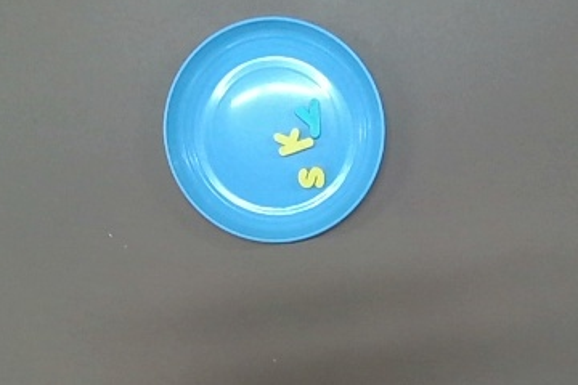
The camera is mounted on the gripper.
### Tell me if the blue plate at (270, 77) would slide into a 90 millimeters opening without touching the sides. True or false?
false

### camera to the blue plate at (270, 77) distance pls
around 561 millimeters

